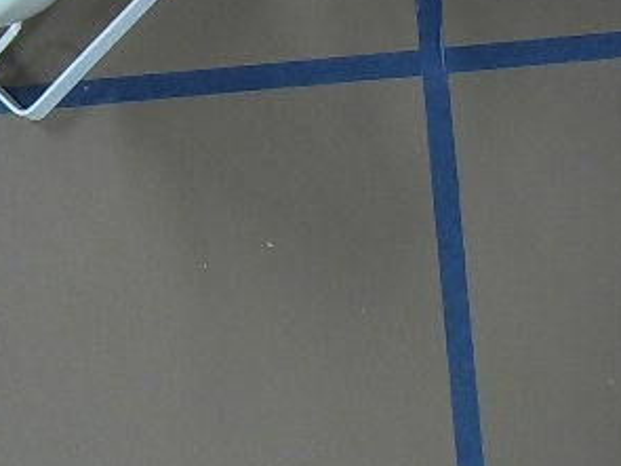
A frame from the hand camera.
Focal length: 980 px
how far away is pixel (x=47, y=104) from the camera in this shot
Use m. 0.368
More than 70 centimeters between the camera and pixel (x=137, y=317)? no
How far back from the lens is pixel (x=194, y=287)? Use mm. 369
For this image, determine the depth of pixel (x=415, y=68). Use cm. 36.6
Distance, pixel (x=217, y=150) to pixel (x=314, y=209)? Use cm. 4.3
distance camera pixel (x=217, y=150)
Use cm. 36.9
